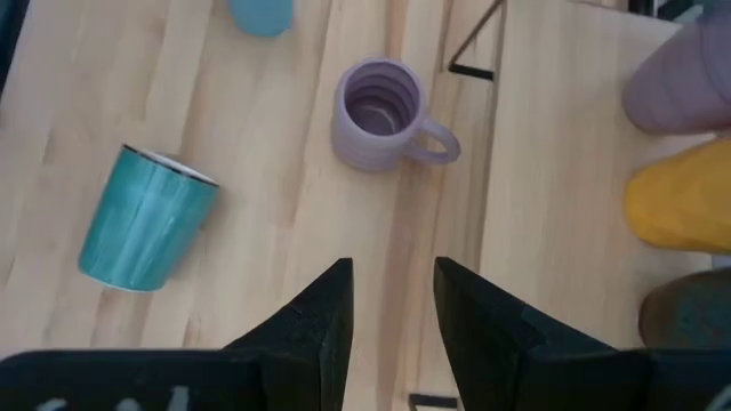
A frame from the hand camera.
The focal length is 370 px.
Roughly how far is point x=51, y=320 from point x=395, y=102 in the actual scene?
Options: 79.0cm | 42.5cm | 146.7cm
Answer: 42.5cm
What's the straight distance from point x=72, y=91 over to point x=401, y=118?
Options: 68.7cm | 19.6cm | 36.7cm | 128.5cm
Answer: 36.7cm
Can you estimate how far point x=81, y=345 is from point x=569, y=136?
Options: 35.8cm | 73.4cm | 51.3cm | 25.0cm
Answer: 51.3cm
Of point x=370, y=17 and point x=395, y=102, which has the smaller depth?
Options: point x=395, y=102 | point x=370, y=17
Answer: point x=395, y=102
Would you say point x=81, y=345 or point x=569, y=136 is farther from the camera?
Options: point x=81, y=345 | point x=569, y=136
Answer: point x=81, y=345
How far does the camera sit from point x=51, y=320?
Options: 79.0cm | 38.2cm
Answer: 38.2cm
How far is point x=401, y=118 from where the picture was taken?
Options: 79.9cm | 20.2cm | 158.8cm | 40.1cm
Answer: 40.1cm
